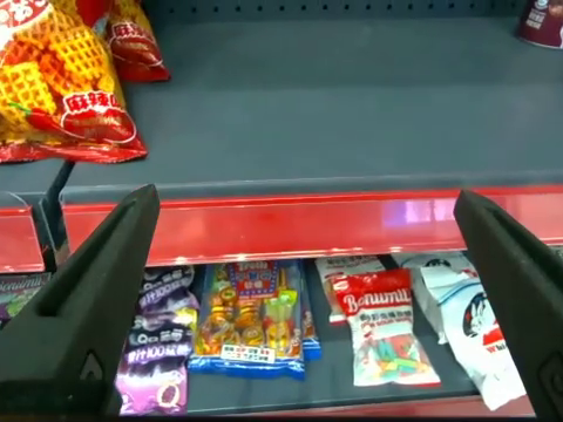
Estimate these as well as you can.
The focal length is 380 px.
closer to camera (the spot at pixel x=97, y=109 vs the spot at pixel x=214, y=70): the spot at pixel x=97, y=109
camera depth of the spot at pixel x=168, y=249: 22.1 cm
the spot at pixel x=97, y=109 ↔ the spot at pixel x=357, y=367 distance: 47.4 cm
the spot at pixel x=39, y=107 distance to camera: 21.8 cm
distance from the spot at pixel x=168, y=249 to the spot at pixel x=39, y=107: 10.8 cm
